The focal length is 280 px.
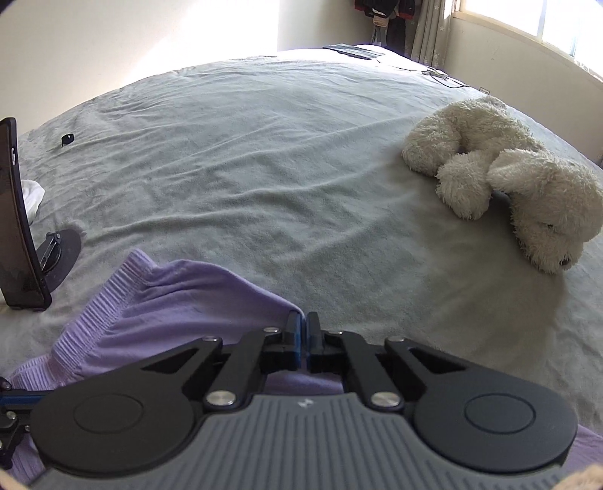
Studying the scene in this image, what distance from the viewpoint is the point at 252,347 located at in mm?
83

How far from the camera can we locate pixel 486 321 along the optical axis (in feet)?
0.59

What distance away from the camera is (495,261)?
0.22 metres

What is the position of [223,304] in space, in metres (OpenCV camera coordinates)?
(-0.046, 0.031, 0.155)

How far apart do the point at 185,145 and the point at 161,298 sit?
247mm

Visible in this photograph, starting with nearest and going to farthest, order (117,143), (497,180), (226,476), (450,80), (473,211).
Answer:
1. (226,476)
2. (497,180)
3. (473,211)
4. (117,143)
5. (450,80)

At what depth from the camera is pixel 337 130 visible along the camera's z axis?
37.1 centimetres

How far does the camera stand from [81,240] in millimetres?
212

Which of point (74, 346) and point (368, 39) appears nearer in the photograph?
point (74, 346)

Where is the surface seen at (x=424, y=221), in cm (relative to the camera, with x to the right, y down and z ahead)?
(11.5, -2.7, 24.8)

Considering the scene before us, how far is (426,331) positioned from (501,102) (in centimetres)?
37.7

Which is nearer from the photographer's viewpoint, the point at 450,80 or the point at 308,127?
the point at 308,127

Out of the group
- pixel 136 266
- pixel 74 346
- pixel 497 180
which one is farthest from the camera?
pixel 497 180

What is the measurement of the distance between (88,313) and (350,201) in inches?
9.39

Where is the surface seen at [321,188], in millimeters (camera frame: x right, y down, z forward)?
(18, -61, 268)

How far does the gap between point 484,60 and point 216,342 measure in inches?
93.49

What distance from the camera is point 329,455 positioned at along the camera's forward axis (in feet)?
0.14

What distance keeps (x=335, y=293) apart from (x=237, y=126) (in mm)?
302

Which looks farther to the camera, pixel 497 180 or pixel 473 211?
pixel 473 211

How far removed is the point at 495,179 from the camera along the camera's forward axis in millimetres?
220

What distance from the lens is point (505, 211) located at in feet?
0.90

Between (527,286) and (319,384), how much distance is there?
0.22 metres

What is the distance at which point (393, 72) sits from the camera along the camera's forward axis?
78.2 cm
